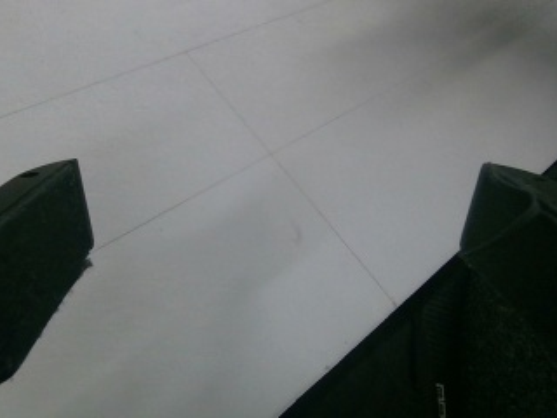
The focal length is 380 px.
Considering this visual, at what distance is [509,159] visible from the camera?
0.269 m

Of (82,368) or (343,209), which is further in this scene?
(343,209)

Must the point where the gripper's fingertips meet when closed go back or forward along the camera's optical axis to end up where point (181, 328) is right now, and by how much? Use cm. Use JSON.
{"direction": "forward", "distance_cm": 5.8}

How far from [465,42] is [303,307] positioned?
26.8 centimetres

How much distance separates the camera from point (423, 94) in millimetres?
277

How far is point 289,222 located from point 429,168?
104 millimetres

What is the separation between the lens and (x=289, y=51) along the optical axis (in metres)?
0.265

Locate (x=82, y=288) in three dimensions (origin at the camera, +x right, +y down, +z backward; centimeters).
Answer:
(-8.7, 3.5, -16.2)

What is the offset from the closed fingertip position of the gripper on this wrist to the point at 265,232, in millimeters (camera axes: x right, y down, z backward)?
(-4, 17, -90)

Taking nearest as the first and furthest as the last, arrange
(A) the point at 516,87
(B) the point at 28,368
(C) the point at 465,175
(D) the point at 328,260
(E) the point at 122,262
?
(B) the point at 28,368
(E) the point at 122,262
(D) the point at 328,260
(C) the point at 465,175
(A) the point at 516,87

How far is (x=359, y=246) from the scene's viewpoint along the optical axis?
208mm

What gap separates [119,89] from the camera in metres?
0.215

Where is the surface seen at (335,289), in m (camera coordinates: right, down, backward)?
(0.028, 0.041, -0.193)

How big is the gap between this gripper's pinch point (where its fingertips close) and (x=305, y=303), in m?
0.094

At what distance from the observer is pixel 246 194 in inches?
8.07

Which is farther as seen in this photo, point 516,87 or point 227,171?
point 516,87

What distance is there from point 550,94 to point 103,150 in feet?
1.106

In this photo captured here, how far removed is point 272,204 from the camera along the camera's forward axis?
0.206 m

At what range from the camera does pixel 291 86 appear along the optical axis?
250mm

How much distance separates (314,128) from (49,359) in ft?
0.607

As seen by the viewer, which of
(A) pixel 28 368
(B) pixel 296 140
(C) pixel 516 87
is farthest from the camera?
(C) pixel 516 87

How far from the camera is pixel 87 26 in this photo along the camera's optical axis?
23.1cm

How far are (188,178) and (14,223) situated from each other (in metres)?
0.141

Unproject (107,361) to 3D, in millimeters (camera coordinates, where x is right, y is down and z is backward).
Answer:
(-71, 63, -152)

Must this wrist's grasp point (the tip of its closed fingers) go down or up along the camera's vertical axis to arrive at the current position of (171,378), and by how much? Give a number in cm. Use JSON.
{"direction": "down", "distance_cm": 7.6}

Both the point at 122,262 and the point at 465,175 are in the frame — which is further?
the point at 465,175
